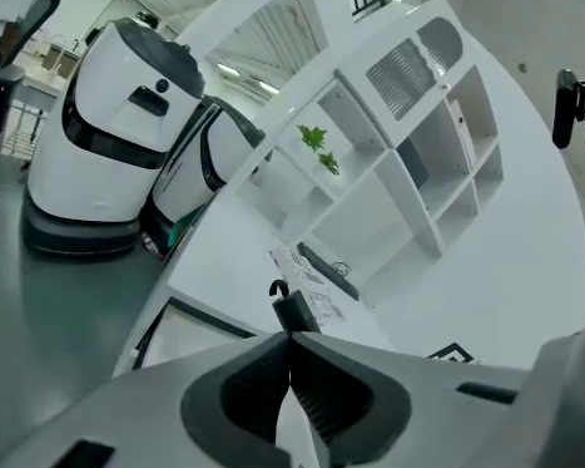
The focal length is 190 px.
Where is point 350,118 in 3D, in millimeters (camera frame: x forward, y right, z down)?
(569, 194, -385)

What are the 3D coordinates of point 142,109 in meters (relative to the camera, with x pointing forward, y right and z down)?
(0.521, -0.557, -0.476)

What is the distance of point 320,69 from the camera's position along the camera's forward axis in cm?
143.3

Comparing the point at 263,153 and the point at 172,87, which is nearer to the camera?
the point at 263,153

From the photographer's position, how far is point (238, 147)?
1059 mm

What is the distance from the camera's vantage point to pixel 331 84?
0.438m

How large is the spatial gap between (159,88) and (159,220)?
832mm

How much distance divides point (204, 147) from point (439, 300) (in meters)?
1.553

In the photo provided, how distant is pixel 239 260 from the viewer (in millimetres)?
390

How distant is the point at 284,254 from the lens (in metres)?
0.539

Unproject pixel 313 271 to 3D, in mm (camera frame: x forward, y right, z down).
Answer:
(616, 71, 124)

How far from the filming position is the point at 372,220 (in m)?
1.153

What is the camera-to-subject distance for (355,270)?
1.147 m

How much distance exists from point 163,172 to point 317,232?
42.79 inches

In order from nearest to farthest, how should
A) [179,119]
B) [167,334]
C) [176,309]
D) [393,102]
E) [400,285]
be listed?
[167,334] → [176,309] → [393,102] → [179,119] → [400,285]

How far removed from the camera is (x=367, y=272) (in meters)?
1.132

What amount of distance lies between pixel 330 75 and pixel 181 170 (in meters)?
1.016

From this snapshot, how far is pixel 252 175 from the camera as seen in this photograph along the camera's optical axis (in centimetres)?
134.7

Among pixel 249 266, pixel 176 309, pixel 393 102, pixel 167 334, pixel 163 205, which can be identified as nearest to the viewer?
pixel 167 334

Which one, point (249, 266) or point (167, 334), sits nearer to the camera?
point (167, 334)

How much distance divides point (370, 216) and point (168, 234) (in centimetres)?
130.6

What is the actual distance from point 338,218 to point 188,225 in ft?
3.130
